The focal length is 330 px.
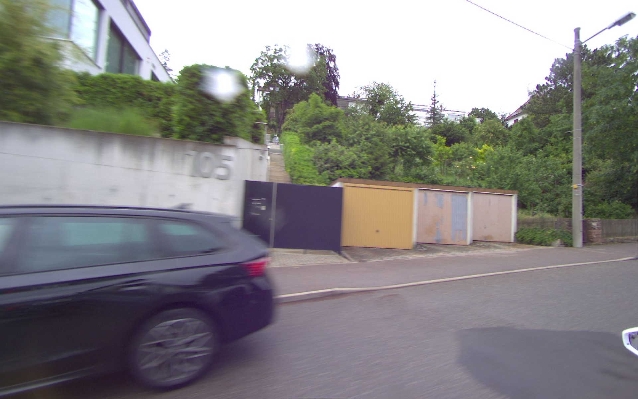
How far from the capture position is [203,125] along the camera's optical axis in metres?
7.72

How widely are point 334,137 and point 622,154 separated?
18607mm

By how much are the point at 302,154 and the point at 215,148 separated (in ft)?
41.5

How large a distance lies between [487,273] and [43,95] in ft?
35.5

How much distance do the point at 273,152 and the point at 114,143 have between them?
24819 millimetres

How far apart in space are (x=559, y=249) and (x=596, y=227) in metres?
4.93

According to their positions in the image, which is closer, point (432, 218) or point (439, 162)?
point (432, 218)

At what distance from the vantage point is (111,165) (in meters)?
6.10

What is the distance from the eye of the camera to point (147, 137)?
7532mm

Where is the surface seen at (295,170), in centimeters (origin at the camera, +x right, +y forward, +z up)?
(-138, 1747, 163)

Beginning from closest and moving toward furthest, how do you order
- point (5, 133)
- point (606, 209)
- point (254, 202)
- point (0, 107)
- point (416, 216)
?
point (5, 133) < point (0, 107) < point (254, 202) < point (416, 216) < point (606, 209)

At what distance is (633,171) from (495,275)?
20233 mm

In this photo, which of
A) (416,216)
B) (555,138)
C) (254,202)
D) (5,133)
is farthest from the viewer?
(555,138)

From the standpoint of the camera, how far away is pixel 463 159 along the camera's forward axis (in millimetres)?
27588

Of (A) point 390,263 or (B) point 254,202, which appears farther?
(B) point 254,202

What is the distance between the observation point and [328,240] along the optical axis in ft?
34.4

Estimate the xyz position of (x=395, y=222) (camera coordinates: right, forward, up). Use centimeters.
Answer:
(269, 1189, -71)

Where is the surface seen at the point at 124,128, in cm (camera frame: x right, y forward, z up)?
(-427, 711, 154)

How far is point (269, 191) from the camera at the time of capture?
33.6ft

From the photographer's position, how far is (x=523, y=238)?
1455cm

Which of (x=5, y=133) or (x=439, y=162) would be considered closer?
(x=5, y=133)

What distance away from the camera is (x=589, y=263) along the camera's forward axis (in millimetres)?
9090

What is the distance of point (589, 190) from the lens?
870 inches
